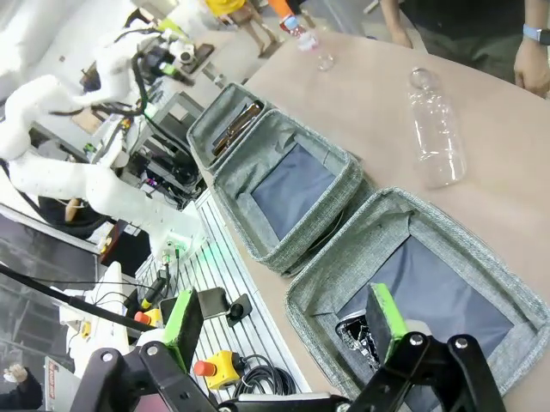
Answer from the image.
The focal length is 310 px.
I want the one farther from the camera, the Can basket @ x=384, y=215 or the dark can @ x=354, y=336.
The Can basket
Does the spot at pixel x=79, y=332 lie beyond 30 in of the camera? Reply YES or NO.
YES
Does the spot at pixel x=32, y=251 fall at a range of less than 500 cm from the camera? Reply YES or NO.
YES
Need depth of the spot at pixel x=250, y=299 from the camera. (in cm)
About 76.1 cm
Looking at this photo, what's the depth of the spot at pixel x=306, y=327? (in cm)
About 38.5 cm
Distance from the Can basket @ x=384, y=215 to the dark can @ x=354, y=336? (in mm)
About 169 mm
